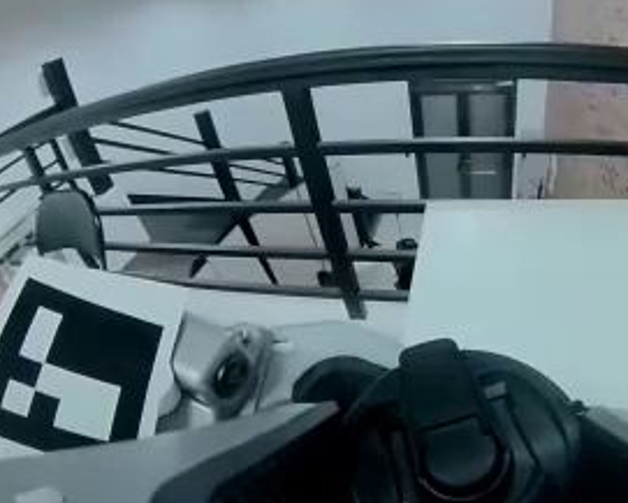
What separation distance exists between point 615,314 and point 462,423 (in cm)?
31.9

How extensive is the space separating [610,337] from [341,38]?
223.88 inches

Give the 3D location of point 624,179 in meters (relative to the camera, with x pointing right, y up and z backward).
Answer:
(2.178, 0.546, -1.787)

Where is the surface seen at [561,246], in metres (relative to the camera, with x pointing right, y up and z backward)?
(0.316, 0.005, -0.373)

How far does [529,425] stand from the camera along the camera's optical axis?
8.7cm

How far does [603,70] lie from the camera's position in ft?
1.569

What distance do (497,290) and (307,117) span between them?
67.3cm

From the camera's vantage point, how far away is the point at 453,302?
37.3 centimetres

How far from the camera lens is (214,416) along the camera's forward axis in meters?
0.146

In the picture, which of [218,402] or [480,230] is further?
[480,230]

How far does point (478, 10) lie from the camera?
396.6 centimetres

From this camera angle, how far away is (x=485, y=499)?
0.255 feet

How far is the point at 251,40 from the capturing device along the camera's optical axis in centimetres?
535.9

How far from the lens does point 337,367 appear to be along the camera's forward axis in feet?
0.537

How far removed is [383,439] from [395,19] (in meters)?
5.640

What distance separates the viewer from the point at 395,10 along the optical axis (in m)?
4.406

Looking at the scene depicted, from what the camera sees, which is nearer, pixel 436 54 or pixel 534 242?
pixel 534 242

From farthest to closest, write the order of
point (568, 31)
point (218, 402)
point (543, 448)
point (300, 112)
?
point (568, 31) > point (300, 112) > point (218, 402) > point (543, 448)

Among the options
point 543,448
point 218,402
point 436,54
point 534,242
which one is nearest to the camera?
point 543,448

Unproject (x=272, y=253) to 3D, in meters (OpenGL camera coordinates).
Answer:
(-0.131, -0.007, -1.162)

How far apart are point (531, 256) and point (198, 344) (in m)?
0.395

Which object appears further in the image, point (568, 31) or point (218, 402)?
point (568, 31)

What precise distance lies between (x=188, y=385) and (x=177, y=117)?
5.264 m
